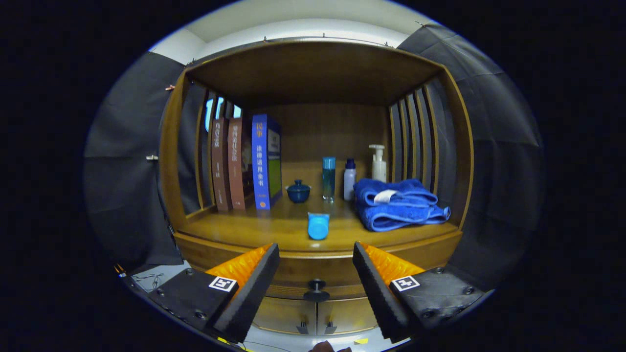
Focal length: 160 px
**Question:** More than 40 inches between the camera and the small dark blue lidded cup located at column 299, row 191?
**Answer:** No.

**Question:** ok so the white pump bottle located at column 378, row 164 and the surface at column 349, row 111, which one is further away from the camera in this shot
**Answer:** The surface at column 349, row 111.

**Question:** With the surface at column 376, row 235 as zero, what's the depth of the bench located at column 255, row 227? (Unit: inches)
**Answer:** Approximately 1.5 inches.

**Question:** How far into the scene is the folded blue towel located at column 399, row 201, counting from the camera? (Unit: inches)
**Answer:** Approximately 10.1 inches.

**Question:** How far is the light blue tube located at column 319, row 225 from where the picture was taken? (Unit: inches)
**Answer:** Approximately 9.3 inches.

**Question:** In three-dimensional space, how far apart are the surface at column 256, row 199 and the light blue tube located at column 319, row 225? (Unit: inches)
**Answer:** Approximately 8.7 inches.

**Question:** Checking: how far is the surface at column 246, row 232 from my camera right now? (Unit: inches)
**Answer:** Approximately 9.8 inches.

